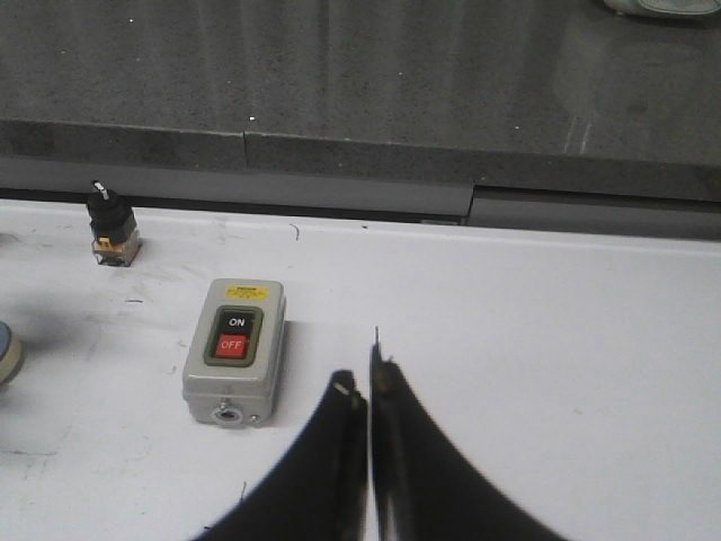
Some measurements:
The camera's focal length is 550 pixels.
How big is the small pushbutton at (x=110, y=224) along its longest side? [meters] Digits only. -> 0.069
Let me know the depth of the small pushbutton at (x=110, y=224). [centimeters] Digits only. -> 47.6
